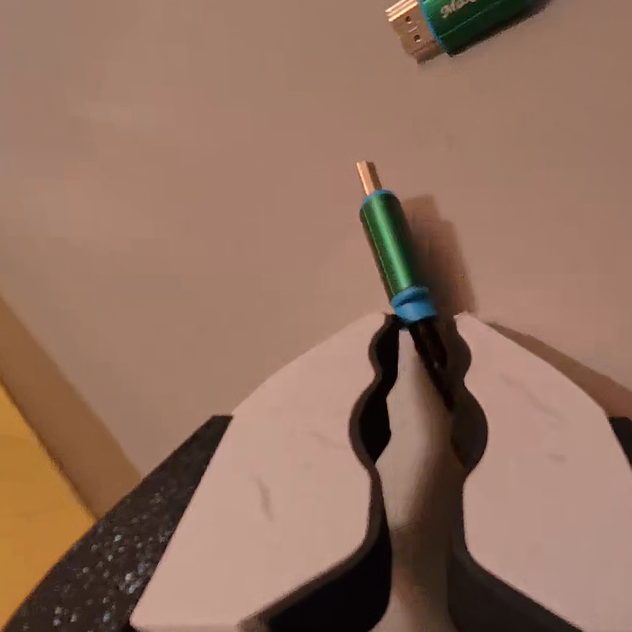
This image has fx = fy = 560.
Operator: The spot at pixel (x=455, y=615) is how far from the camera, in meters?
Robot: 0.070 meters
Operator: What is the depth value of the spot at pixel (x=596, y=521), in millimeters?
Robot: 67 millimeters
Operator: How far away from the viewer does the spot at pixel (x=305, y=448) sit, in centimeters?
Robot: 8.7 centimeters
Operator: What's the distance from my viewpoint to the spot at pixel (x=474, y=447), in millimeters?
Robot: 90 millimeters
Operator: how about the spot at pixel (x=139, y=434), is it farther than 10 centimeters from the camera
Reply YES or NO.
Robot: YES
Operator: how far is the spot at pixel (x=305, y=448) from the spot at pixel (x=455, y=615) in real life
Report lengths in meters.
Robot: 0.033 meters
